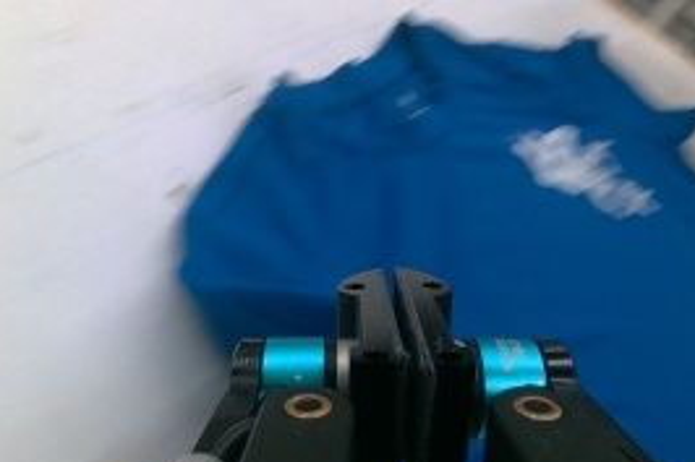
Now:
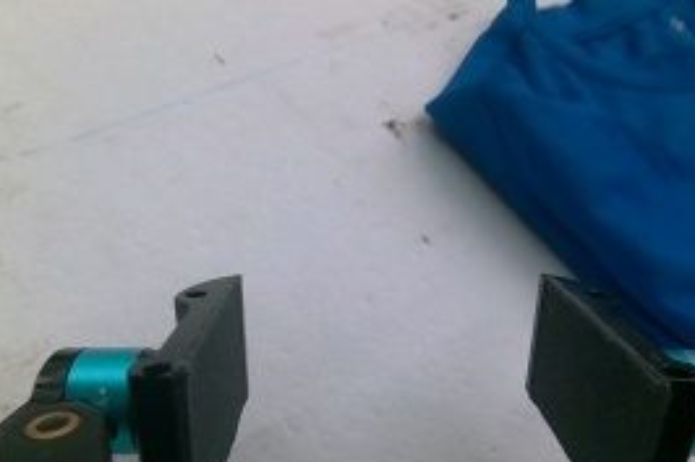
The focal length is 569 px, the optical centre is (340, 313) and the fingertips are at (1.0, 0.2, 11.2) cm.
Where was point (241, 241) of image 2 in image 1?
[46, 300]
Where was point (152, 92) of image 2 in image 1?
out of view
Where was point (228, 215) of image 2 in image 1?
[34, 277]
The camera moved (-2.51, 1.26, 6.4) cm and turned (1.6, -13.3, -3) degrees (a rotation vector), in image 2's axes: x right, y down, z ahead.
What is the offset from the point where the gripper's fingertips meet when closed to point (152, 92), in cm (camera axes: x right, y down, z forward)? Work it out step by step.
Same point in image 1: out of view, so can't triangulate
Estimated depth: about 16.1 cm
Right of the camera = (x - centre x) * depth / focal length = (152 - 340) * 16.1 / 569 = -5.3 cm
Down from the camera = (y - centre y) * depth / focal length = (92 - 313) * 16.1 / 569 = -6.3 cm
From the fingertips = (right, down, depth) - fingertips = (-5.3, -6.3, 16.1) - (1.0, 0.2, 11.2) = (-6.3, -6.5, 4.9) cm
Between the fingers? no
